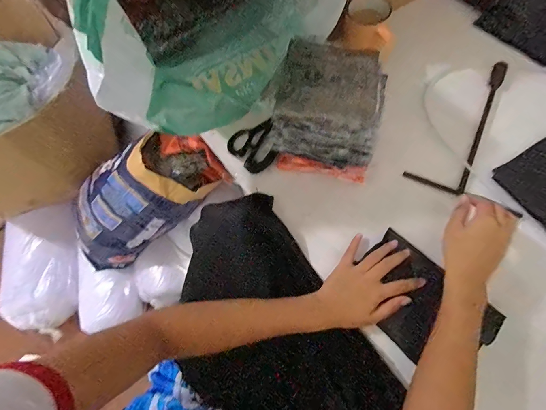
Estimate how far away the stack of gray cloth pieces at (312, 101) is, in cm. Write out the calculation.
Opposite edges: (331, 43), (308, 171)
Actual size parallel to the image plane ~ 19.7 cm
Size in the image = sqrt((331 - 308)**2 + (171 - 43)**2) = 130 px
Focal length ~ 320 px
Depth = focal length * actual size / size in the image = 320 * 19.7 / 130 = 48.5 cm
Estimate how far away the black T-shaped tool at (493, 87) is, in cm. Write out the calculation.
Opposite edges: (506, 62), (409, 179)
Actual size parallel to the image plane ~ 26.2 cm
Size in the image = sqrt((506 - 409)**2 + (179 - 62)**2) = 152 px
Depth = focal length * actual size / size in the image = 320 * 26.2 / 152 = 55.2 cm
